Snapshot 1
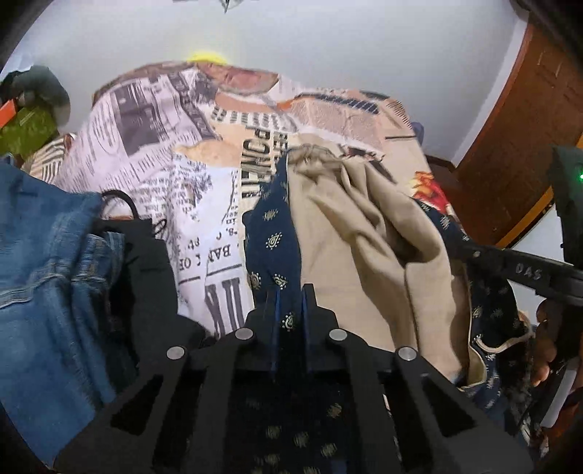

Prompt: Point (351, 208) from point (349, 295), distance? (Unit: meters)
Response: 0.068 metres

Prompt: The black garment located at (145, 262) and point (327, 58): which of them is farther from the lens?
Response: Point (327, 58)

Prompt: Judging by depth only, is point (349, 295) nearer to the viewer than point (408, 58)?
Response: Yes

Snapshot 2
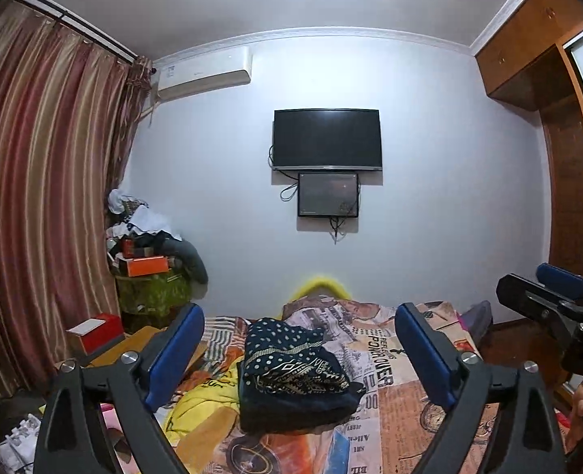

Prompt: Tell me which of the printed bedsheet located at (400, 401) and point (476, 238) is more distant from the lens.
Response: Point (476, 238)

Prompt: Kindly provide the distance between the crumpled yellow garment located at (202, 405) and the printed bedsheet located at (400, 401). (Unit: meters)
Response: 0.452 metres

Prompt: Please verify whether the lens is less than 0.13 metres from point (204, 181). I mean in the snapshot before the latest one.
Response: No

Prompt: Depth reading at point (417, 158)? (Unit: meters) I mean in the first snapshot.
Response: 0.428 metres

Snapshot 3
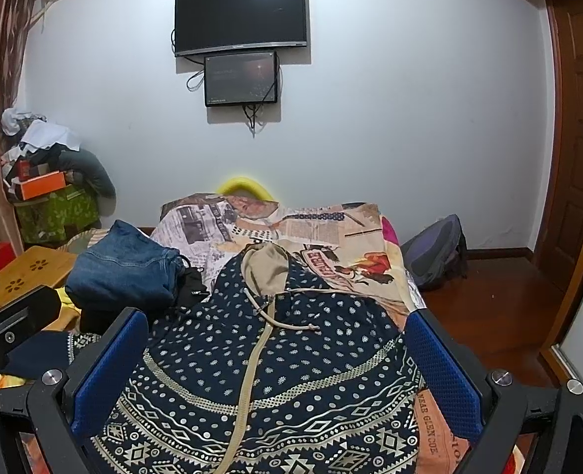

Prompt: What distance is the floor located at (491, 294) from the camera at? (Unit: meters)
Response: 1.481 metres

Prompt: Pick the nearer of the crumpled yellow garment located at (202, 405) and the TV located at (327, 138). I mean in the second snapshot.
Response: The crumpled yellow garment

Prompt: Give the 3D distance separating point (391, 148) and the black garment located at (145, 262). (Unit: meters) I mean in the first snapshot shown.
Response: 0.463 metres

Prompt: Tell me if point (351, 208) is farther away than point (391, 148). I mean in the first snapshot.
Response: No

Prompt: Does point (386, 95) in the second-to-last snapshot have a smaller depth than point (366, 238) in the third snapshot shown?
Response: No

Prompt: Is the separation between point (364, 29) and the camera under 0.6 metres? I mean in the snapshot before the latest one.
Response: No

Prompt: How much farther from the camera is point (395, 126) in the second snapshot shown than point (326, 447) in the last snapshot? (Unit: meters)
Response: 1.270 metres

